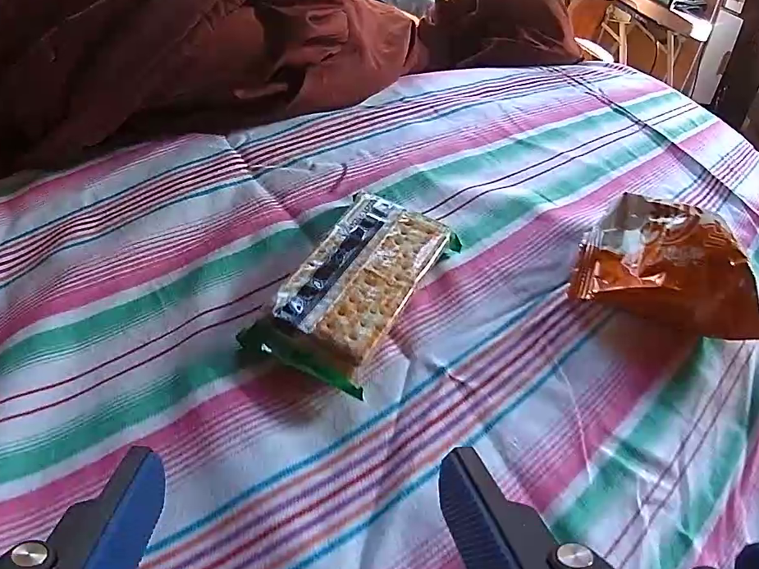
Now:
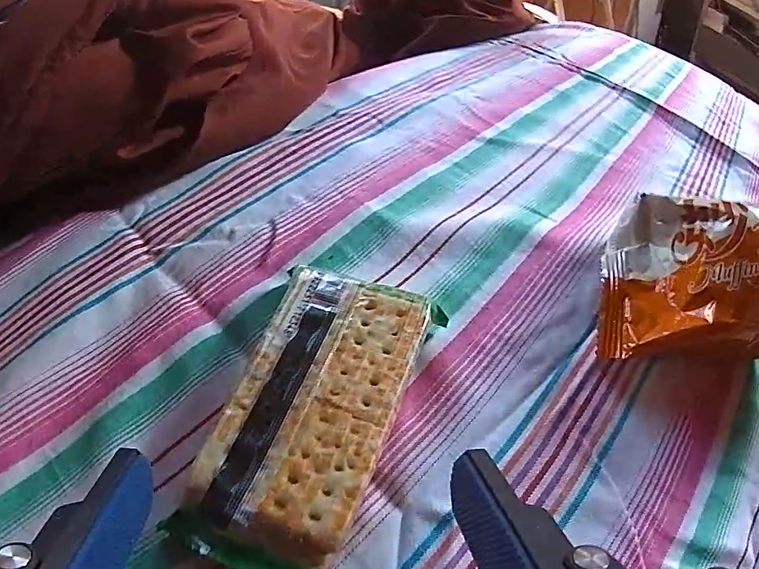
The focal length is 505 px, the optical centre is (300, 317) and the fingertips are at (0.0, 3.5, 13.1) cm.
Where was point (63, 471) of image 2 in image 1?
[165, 298]
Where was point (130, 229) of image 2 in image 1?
[234, 150]
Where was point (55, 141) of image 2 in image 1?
[195, 74]
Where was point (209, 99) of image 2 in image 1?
[309, 68]
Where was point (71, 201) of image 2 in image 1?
[182, 122]
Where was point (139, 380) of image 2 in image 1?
[234, 247]
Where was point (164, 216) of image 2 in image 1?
[261, 146]
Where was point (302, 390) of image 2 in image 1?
[356, 262]
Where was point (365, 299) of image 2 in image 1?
[406, 218]
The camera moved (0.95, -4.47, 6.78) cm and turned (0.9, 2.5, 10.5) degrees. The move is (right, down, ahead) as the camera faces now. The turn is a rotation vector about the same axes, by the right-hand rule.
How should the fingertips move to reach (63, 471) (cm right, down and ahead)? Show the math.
Match in image 1: (165, 298)
Lens distortion: too large to triangulate
Estimated depth ~ 15.0 cm
Right of the camera ~ -7.9 cm
Down from the camera ~ 5.1 cm
From the fingertips = (right, down, depth) - fingertips = (-7.9, 5.1, 15.0) - (0.0, 3.5, 13.1) = (-7.9, 1.6, 1.9) cm
Is that point where the fingertips would close? no
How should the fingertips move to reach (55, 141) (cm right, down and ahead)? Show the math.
Match in image 1: (195, 74)
Lens distortion: too large to triangulate
Estimated depth ~ 17.9 cm
Right of the camera ~ -10.0 cm
Down from the camera ~ -7.2 cm
From the fingertips = (right, down, depth) - fingertips = (-10.0, -7.2, 17.9) - (0.0, 3.5, 13.1) = (-10.0, -10.7, 4.8) cm
Is that point where the fingertips would close? no
